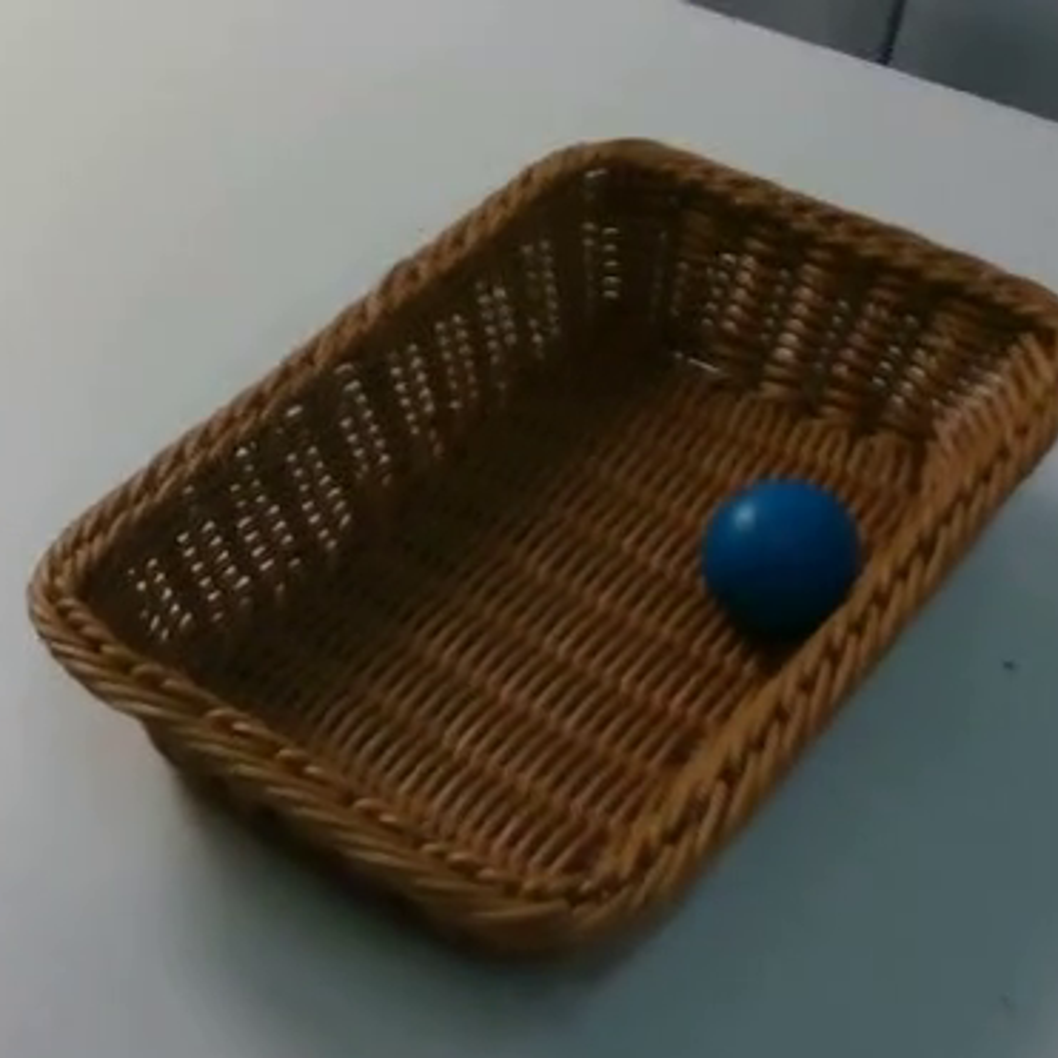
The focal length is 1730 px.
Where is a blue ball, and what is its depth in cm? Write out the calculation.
Pixel: (782, 548)
Opposite edges: (724, 609), (833, 500)
Size in the image = sqrt((833 - 724)^2 + (609 - 500)^2) = 154 px
True size ≈ 4.2 cm
Distance from the camera = focal length * true size / size in the image = 1730 * 4.2 / 154 = 47.2 cm
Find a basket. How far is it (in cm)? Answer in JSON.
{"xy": [397, 605], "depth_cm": 52.9}
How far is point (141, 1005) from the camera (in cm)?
44.3
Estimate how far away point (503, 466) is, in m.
0.57
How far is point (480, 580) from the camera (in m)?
0.54
